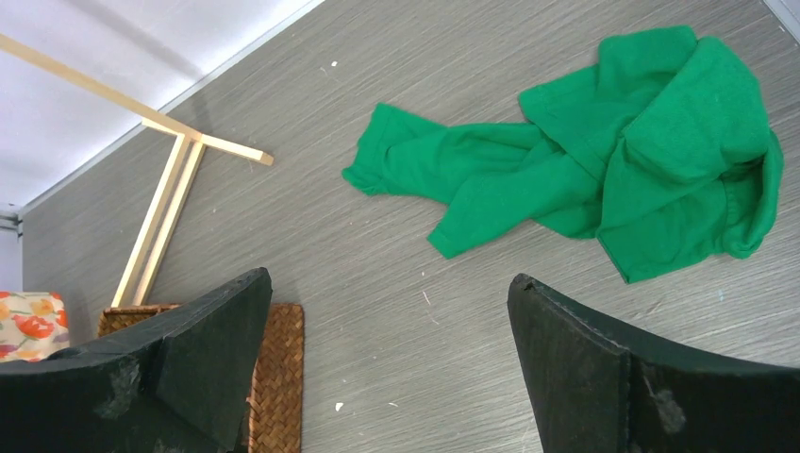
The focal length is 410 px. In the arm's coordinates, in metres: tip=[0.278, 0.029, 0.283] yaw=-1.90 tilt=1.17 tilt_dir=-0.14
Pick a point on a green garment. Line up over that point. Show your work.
Green garment: pixel (623, 180)
Spot straight below the gripper: (509, 315)
Gap right in the picture ≈ 0.104 m
Gap up in the picture ≈ 0.098 m
Picture right, in the arm's axes = (cos(yaw), sin(yaw)) = (cos(-1.90), sin(-1.90)) = (-0.323, -0.946)
Picture up, in the arm's axes = (-sin(yaw), cos(yaw)) = (0.946, -0.323)
Move = gap right × picture right + gap up × picture up = 0.104 × (-0.323, -0.946) + 0.098 × (0.946, -0.323) = (0.059, -0.130) m
Goal = tip + move = (0.278, 0.029) + (0.059, -0.130) = (0.337, -0.101) m
Length of the move = √(0.059² + (-0.130)²) = 0.143 m
Lined up to begin with (within 0.02 m)? 0.143 ≥ 0.02, so no
